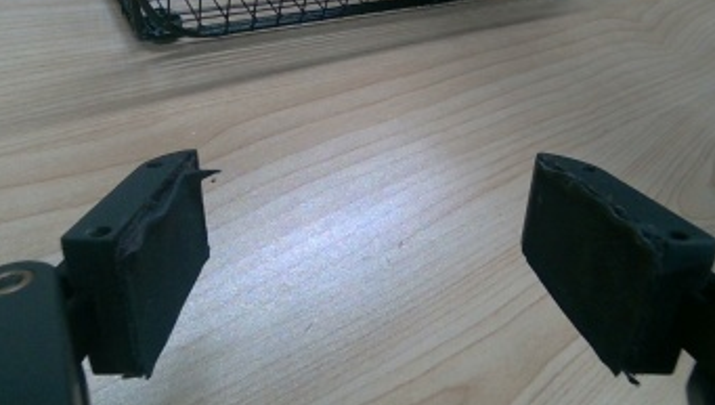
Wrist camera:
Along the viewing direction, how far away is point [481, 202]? Close to 206 millimeters.
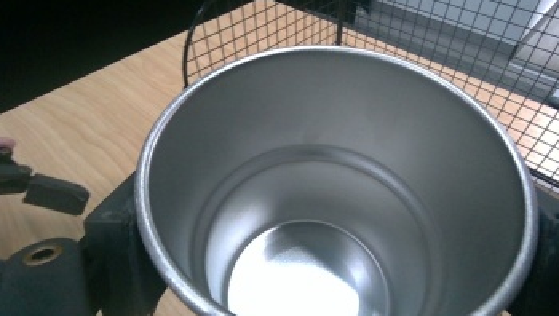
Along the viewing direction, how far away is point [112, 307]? Close to 70 millimeters.
